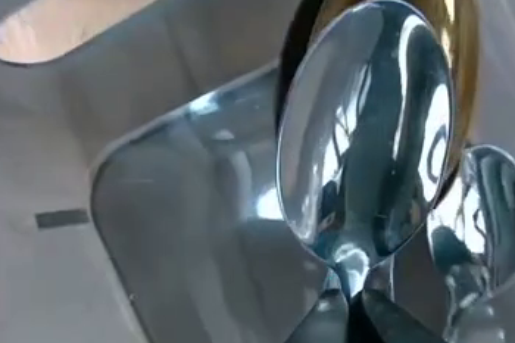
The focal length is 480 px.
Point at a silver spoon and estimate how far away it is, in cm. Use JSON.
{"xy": [365, 149], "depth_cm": 10.5}
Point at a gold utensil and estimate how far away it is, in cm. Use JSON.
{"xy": [449, 9], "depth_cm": 10.7}
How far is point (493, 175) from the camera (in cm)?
13.4
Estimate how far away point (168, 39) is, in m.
0.16
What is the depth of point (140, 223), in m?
0.16
